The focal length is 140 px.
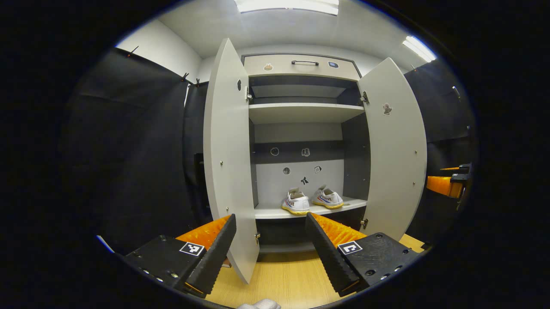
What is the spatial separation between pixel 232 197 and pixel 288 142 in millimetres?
505

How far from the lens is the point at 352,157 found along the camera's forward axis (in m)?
0.600

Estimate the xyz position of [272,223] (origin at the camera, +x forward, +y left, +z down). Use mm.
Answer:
(600, 9, 374)

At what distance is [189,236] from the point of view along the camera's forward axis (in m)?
0.079

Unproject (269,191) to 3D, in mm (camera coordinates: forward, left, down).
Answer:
(713, 26, 215)

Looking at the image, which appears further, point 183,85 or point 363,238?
point 183,85

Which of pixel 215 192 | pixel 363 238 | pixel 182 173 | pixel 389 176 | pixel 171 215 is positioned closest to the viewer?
pixel 363 238

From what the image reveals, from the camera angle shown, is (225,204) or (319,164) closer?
(225,204)

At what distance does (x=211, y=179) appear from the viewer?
19.0 cm

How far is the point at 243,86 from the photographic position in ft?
1.211

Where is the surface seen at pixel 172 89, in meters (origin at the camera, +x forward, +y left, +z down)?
(0.688, 0.747, -0.555)

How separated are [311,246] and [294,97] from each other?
2.895ft

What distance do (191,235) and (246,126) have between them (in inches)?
14.76

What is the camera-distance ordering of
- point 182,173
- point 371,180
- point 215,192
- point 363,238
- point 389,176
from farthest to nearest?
point 182,173 > point 371,180 > point 389,176 > point 215,192 > point 363,238

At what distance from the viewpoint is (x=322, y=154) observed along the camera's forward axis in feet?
2.332

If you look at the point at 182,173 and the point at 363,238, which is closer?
the point at 363,238

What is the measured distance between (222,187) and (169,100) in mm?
954

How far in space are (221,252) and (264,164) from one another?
629mm

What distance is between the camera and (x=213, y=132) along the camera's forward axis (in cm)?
19.9

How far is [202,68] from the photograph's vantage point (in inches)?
51.05

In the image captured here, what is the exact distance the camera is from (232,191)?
0.264 meters

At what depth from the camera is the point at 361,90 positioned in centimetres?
41.3

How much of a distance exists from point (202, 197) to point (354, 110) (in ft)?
3.751
